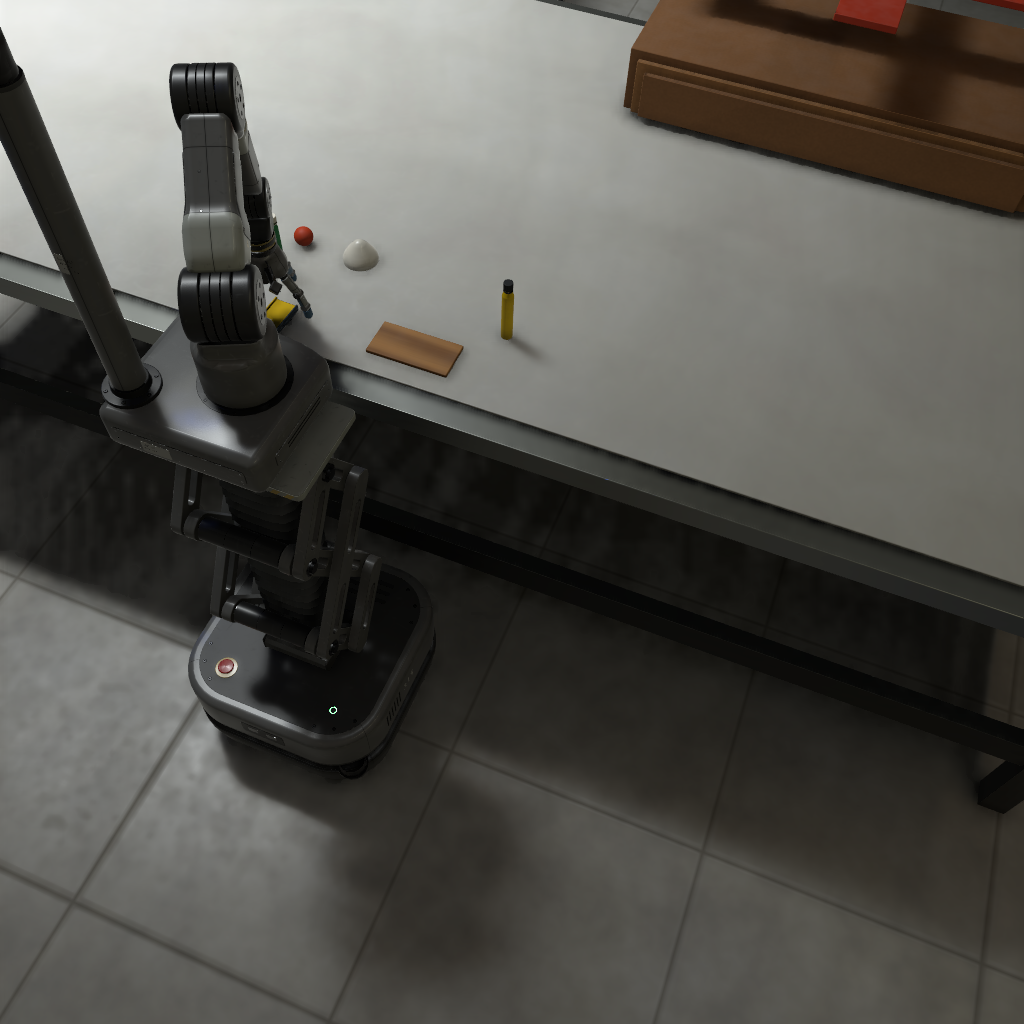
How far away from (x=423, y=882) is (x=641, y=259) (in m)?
1.38

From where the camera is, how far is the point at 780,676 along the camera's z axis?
213.2cm

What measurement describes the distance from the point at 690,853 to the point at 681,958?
0.22 metres

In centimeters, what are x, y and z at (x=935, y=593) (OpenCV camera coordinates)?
(67.3, 13.0, 155.8)

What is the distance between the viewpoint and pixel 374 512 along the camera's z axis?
7.427ft

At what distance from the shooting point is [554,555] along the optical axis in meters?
2.57

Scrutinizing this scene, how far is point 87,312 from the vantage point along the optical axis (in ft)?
4.34

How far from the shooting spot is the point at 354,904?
81.20 inches

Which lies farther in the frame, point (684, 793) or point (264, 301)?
point (684, 793)

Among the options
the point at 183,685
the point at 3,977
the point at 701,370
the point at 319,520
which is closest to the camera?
the point at 319,520

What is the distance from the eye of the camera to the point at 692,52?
2.09 m

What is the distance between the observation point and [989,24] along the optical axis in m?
2.19

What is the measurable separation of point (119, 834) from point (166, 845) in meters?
0.11

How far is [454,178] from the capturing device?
6.791ft

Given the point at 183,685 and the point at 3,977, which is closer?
the point at 3,977

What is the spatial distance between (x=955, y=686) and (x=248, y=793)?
169.3 centimetres

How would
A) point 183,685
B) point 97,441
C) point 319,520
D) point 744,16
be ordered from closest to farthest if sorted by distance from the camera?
point 319,520 < point 744,16 < point 183,685 < point 97,441

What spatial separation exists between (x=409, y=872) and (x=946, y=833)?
119.2 cm

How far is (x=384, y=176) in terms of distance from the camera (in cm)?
206.7

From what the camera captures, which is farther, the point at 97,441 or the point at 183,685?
the point at 97,441

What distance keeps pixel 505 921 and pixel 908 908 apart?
0.86m

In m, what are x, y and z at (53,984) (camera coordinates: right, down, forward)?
(-0.917, 0.945, 1.960)

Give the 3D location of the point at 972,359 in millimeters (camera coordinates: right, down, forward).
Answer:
(854, -283, 1816)
